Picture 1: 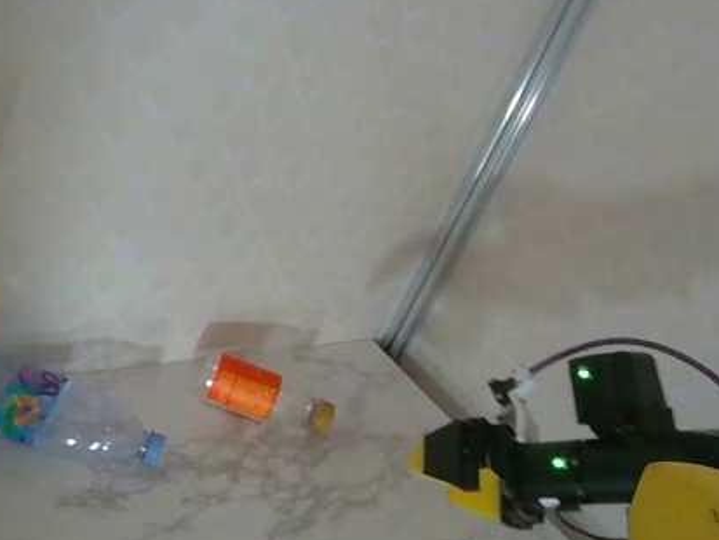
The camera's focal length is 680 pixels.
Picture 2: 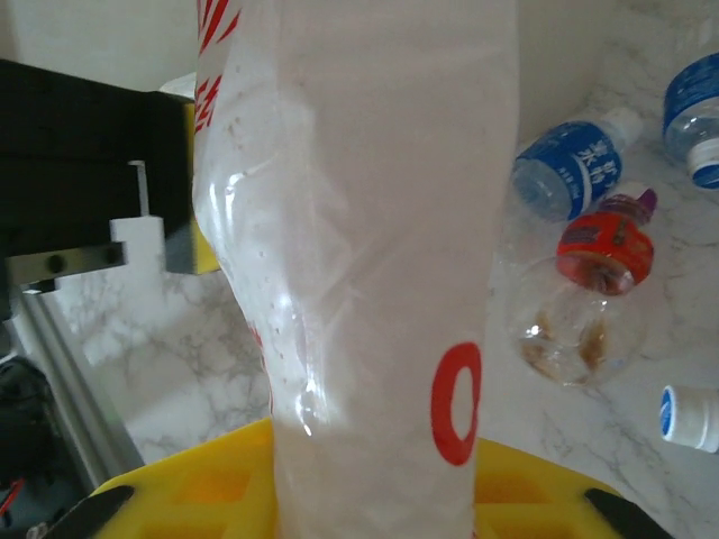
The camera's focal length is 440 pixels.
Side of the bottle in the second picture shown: right.
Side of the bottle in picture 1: left.
